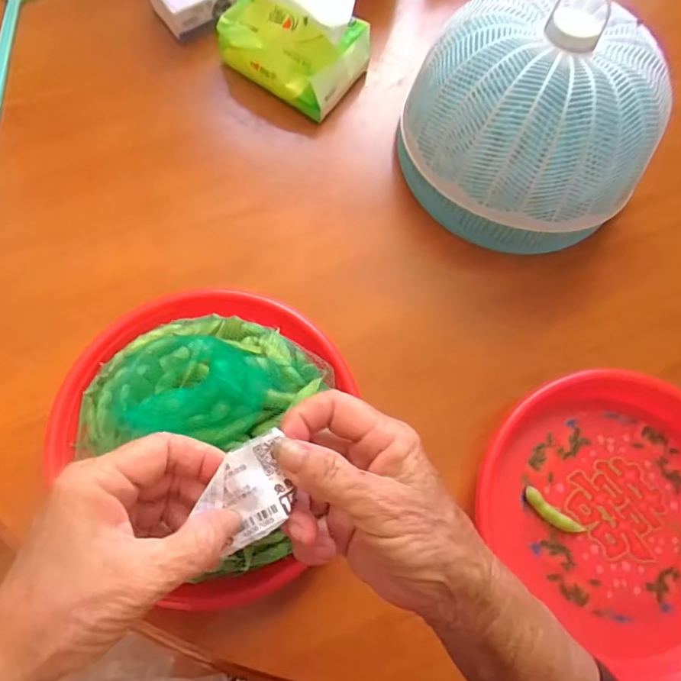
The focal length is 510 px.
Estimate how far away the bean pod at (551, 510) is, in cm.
45.2
